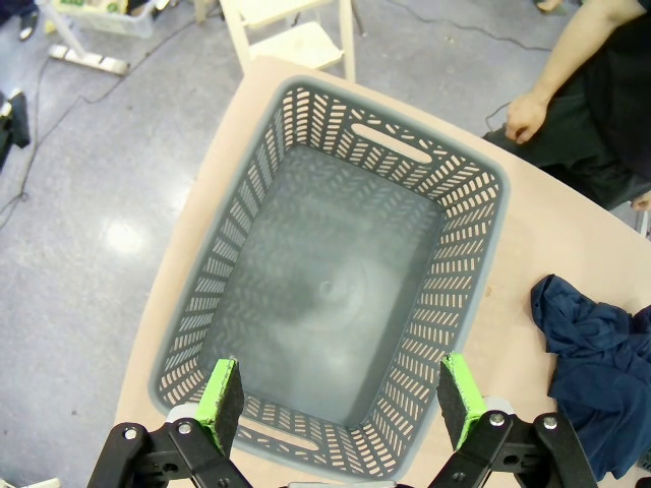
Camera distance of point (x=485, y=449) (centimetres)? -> 7.7 centimetres
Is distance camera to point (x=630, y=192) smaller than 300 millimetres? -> no
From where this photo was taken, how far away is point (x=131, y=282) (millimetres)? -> 1199 millimetres
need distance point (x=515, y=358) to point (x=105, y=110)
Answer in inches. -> 62.7 inches
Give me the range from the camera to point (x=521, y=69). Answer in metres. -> 1.489 metres
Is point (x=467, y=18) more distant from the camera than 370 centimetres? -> no
